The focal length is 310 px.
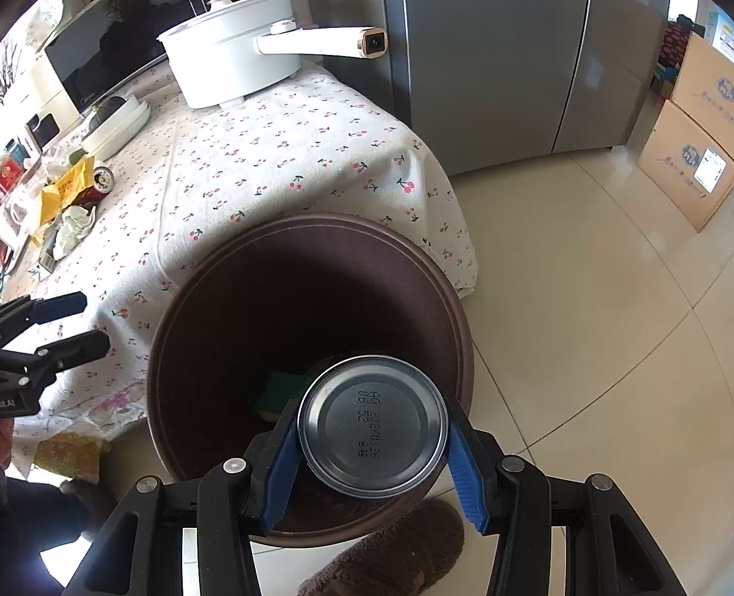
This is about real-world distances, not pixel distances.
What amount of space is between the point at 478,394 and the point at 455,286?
0.173 meters

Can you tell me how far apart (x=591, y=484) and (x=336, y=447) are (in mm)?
82

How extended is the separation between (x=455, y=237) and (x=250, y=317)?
263mm

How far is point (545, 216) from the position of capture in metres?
0.596

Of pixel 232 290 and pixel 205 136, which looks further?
pixel 205 136

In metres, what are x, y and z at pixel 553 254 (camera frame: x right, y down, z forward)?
(0.372, -0.095, 0.548)

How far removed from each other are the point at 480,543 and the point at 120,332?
0.535 meters

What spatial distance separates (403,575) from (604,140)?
1143mm

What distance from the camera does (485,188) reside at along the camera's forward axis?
25.39 inches

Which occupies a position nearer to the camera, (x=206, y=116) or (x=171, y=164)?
(x=171, y=164)

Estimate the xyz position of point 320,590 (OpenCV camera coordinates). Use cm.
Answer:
(-6.3, 36.8, 26.3)

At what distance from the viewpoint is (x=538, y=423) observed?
410 mm

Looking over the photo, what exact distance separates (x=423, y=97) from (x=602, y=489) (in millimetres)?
543

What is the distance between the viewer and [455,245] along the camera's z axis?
390 millimetres

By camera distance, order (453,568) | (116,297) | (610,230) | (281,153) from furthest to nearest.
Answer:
(610,230), (453,568), (281,153), (116,297)

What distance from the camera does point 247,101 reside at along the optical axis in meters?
0.399

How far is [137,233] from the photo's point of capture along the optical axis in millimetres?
253

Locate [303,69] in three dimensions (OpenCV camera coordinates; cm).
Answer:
(-11.7, -42.1, 45.4)

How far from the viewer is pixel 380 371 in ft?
0.345

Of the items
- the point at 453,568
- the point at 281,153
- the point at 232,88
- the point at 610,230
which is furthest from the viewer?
the point at 610,230

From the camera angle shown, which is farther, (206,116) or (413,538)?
(206,116)

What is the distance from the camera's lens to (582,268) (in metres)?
0.528

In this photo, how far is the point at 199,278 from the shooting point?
9.97 inches
